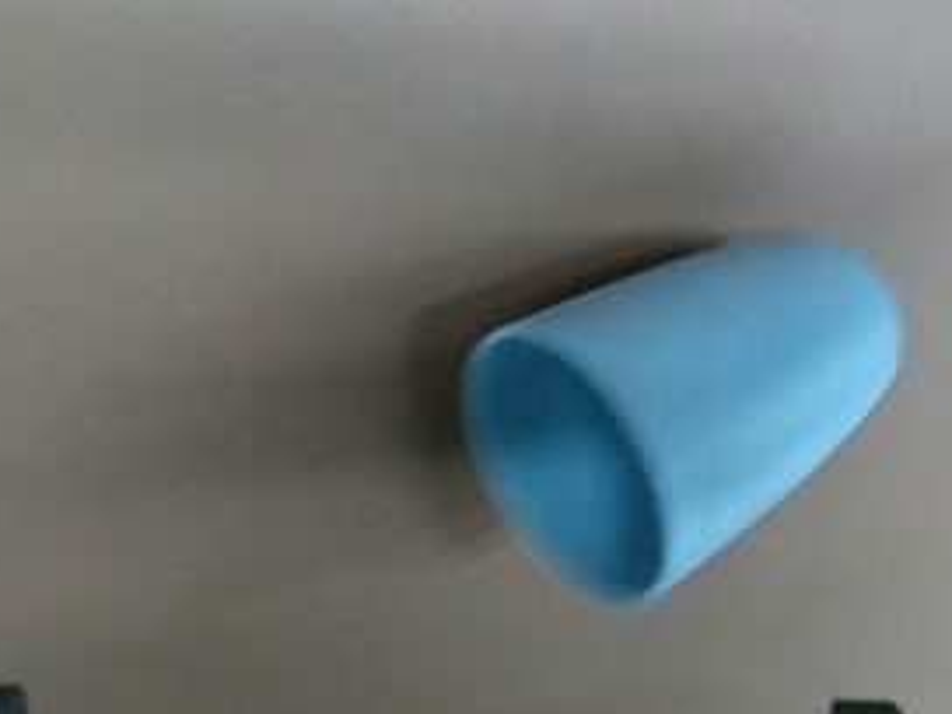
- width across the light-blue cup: 2.7 inches
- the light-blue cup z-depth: 12.1 inches
